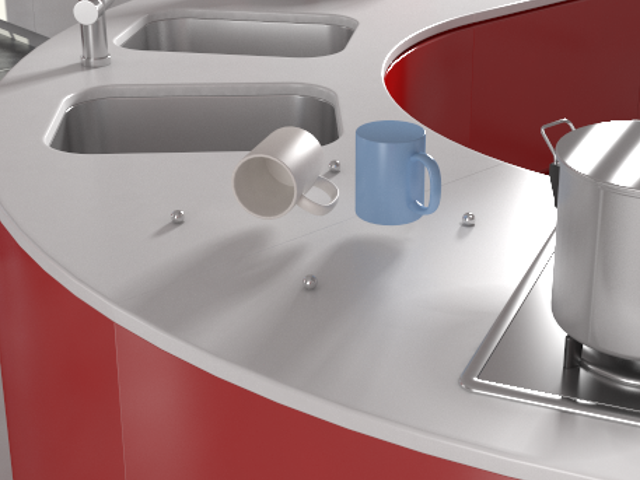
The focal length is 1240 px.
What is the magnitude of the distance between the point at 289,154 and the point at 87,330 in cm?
29

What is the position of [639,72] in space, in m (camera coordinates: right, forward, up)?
(0.75, 2.86, 0.39)

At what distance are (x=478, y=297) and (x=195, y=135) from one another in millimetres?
836

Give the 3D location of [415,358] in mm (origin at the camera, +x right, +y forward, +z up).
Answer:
(90, 1172, -111)

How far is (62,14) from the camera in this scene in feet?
16.7

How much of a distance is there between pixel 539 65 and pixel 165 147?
95 cm

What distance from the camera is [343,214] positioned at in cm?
149

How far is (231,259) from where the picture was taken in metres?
1.38

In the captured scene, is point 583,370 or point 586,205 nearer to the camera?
point 586,205

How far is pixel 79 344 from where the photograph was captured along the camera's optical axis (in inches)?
54.0

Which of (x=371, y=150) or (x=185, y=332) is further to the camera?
(x=371, y=150)

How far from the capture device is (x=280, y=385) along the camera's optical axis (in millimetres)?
1136

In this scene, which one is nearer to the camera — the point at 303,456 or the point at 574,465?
the point at 574,465

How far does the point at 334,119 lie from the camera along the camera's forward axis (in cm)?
193

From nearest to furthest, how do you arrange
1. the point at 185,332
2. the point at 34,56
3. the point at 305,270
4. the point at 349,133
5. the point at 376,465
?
the point at 376,465, the point at 185,332, the point at 305,270, the point at 349,133, the point at 34,56

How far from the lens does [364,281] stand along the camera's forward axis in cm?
132

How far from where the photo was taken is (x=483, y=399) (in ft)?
3.62

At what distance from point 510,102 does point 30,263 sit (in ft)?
4.51

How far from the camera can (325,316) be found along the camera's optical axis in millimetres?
1252

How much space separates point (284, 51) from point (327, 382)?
1395mm

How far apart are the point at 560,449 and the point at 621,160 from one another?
0.25 m

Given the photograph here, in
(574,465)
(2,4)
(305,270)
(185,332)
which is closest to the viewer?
(574,465)

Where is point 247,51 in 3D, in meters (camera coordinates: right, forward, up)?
(-0.14, 2.45, 0.37)
